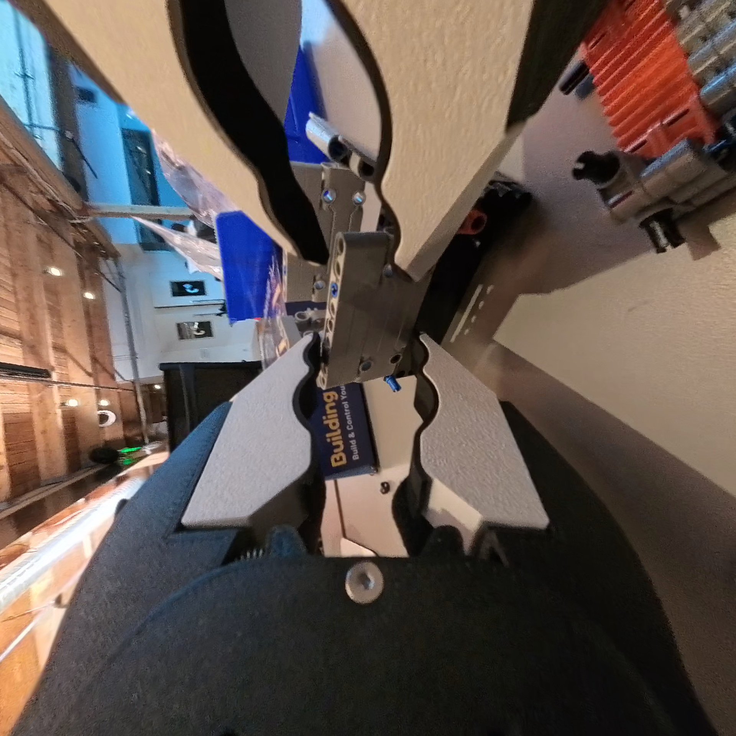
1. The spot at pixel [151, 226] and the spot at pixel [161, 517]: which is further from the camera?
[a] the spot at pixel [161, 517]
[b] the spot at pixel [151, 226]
b
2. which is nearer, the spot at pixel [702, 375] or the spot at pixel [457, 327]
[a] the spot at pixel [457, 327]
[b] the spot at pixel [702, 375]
b
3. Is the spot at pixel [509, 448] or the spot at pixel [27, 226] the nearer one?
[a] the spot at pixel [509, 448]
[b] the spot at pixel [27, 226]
a
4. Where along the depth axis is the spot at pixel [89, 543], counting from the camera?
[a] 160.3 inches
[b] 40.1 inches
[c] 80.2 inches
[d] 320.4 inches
a
